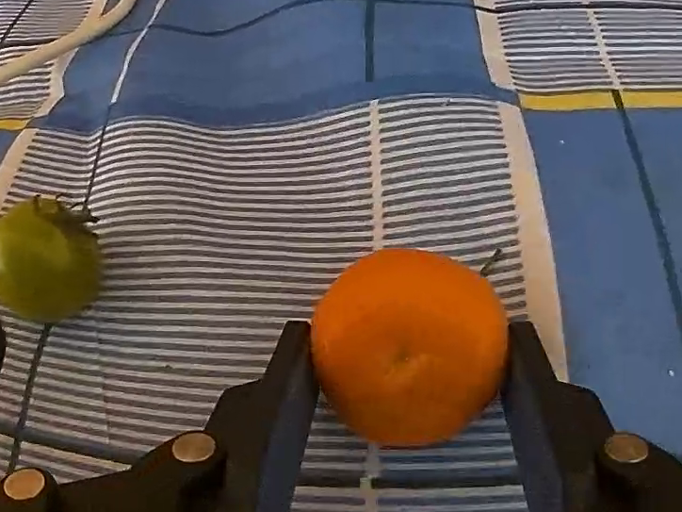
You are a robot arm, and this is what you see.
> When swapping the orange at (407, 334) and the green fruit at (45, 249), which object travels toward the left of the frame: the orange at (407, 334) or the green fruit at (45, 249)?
the orange
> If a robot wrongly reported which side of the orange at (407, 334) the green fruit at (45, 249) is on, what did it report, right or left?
right
